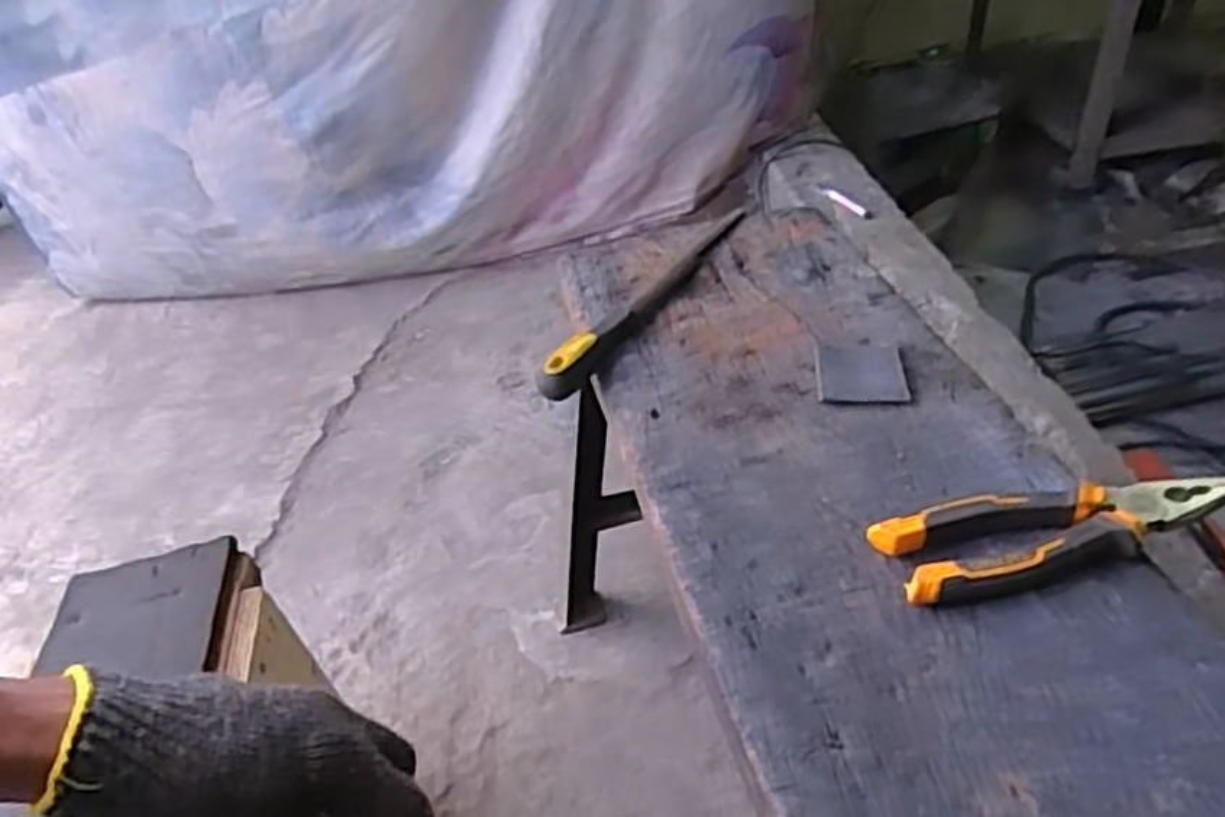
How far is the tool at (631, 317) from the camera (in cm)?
74.7
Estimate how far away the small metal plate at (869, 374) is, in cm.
65.4
